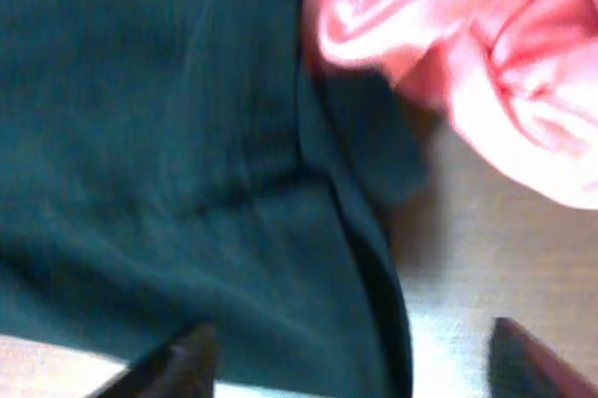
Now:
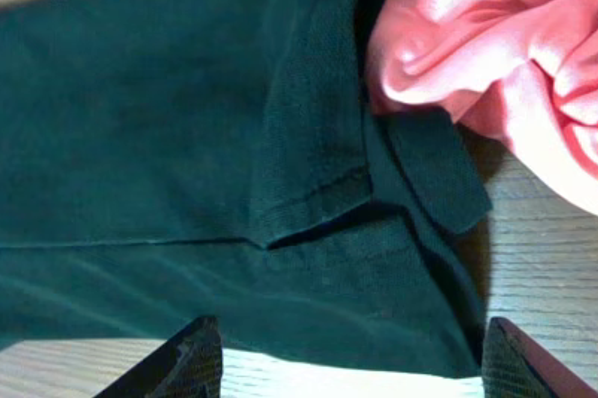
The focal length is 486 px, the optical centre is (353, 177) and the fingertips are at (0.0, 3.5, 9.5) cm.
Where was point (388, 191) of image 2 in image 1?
[317, 157]
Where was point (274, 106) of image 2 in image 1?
[197, 55]
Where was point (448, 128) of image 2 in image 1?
[386, 90]
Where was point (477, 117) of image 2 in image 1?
[415, 80]
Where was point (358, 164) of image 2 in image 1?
[288, 127]
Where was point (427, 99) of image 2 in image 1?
[364, 59]
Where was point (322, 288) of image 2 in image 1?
[231, 268]
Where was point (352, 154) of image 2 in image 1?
[282, 114]
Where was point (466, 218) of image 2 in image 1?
[403, 185]
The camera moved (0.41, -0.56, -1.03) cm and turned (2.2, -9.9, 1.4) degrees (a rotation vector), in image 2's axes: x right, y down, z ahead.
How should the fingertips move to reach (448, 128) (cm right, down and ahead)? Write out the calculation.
Match in image 1: (386, 90)
Lens distortion: small
Corrected for the turn = (386, 90) rotated by (-2.2, 9.9, -1.4) degrees = (470, 105)
Parallax in y = 105 - 128 = -23 px
Pixels from centre = 105 - 177 = -72 px
Depth = (focal length × move down - pixels from centre × move ahead) / parallax = (486 × (-0.56) - (-72) × (-1.03)) / (-23) = (-272.16 - 74.16) / (-23) = -346.32 / (-23) = 15.1 cm
Right of the camera = (x - centre x) × depth / focal length = (448 - 353) × 15.1 / 486 = 3.0 cm
Down from the camera = (y - centre y) × depth / focal length = (128 - 177) × 15.1 / 486 = -1.5 cm
From the fingertips = (right, down, depth) - fingertips = (3.0, -1.5, 15.1) - (0.0, 3.5, 9.5) = (3.0, -5.0, 5.6) cm
Between the fingers? no
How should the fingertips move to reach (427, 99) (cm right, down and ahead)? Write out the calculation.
Match in image 1: (364, 59)
Lens distortion: small
Corrected for the turn = (364, 59) rotated by (-2.2, 9.9, -1.4) degrees = (446, 75)
Parallax in y = 75 - 99 = -24 px
Pixels from centre = 75 - 177 = -102 px
Depth = (focal length × move down - pixels from centre × move ahead) / parallax = (486 × (-0.56) - (-102) × (-1.03)) / (-24) = (-272.16 - 105.06) / (-24) = -377.22 / (-24) = 15.7 cm
Right of the camera = (x - centre x) × depth / focal length = (427 - 353) × 15.7 / 486 = 2.4 cm
Down from the camera = (y - centre y) × depth / focal length = (99 - 177) × 15.7 / 486 = -2.5 cm
From the fingertips = (right, down, depth) - fingertips = (2.4, -2.5, 15.7) - (0.0, 3.5, 9.5) = (2.4, -6.0, 6.2) cm
Between the fingers? no
